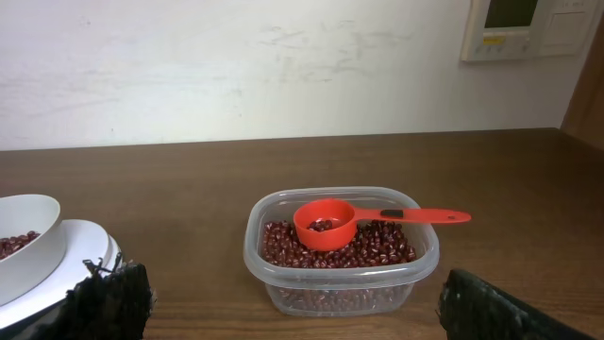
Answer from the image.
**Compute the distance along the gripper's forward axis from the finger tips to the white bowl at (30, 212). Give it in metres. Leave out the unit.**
0.189

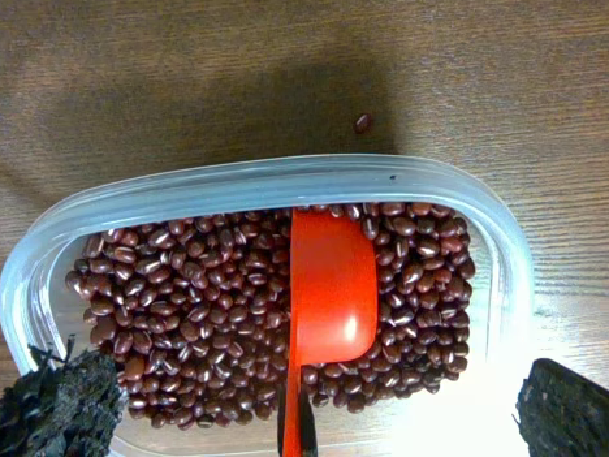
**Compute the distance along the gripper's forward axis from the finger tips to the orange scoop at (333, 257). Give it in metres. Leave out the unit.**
0.049

